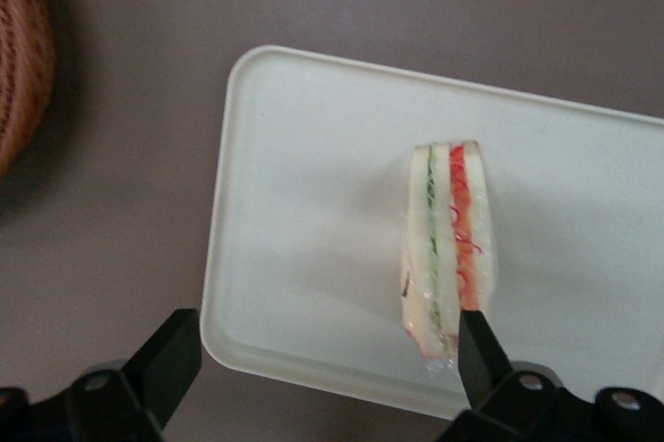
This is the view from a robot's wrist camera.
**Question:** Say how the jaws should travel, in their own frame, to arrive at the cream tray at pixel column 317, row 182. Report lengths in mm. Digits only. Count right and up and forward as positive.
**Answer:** -24, +17, +183

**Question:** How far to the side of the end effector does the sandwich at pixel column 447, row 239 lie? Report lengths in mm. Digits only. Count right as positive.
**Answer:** +70

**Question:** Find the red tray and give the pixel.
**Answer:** No red tray in view.

